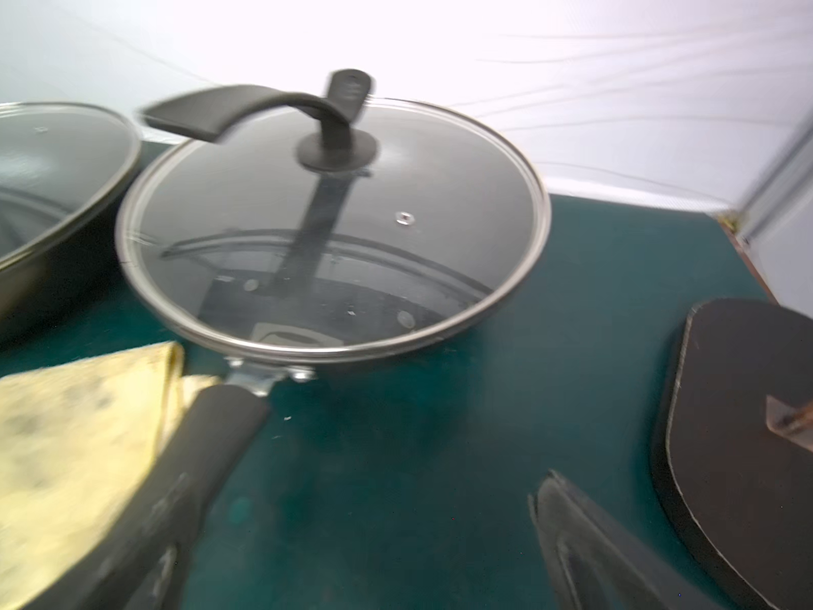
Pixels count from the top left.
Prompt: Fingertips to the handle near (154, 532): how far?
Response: roughly 5 cm

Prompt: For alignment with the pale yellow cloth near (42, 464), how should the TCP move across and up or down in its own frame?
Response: left 20 cm, down 9 cm

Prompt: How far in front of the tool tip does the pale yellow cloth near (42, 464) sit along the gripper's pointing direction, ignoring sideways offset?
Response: roughly 8 cm

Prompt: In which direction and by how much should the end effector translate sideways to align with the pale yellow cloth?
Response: left 20 cm

